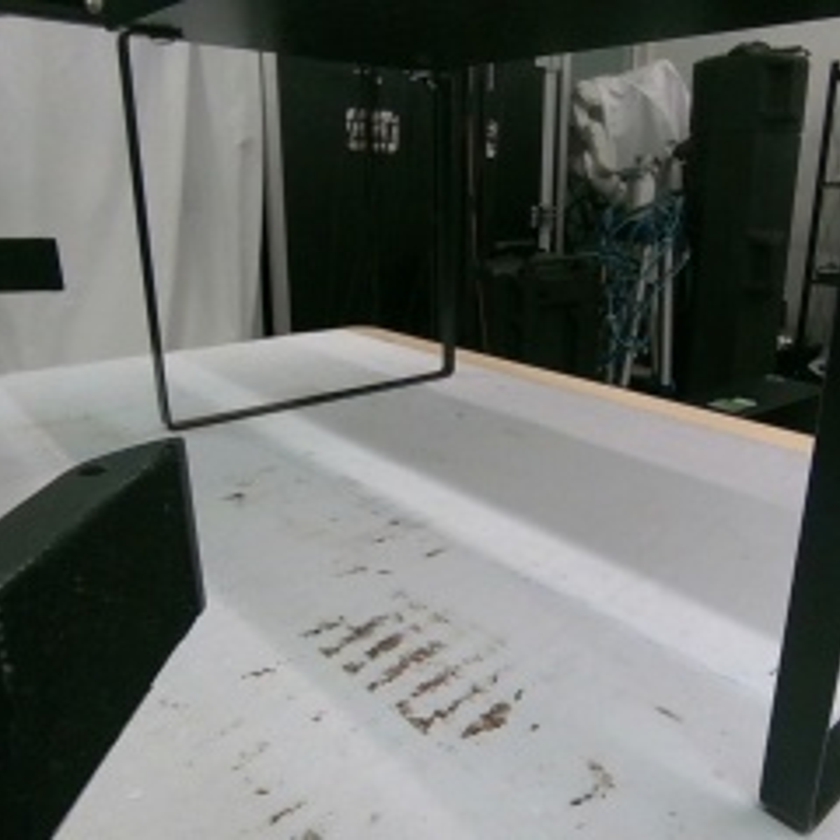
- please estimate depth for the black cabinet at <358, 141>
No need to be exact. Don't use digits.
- Two hundred nine centimetres
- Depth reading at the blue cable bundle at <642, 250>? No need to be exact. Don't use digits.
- Two hundred thirty-eight centimetres
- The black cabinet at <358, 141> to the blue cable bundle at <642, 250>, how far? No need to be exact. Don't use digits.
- Ninety-two centimetres
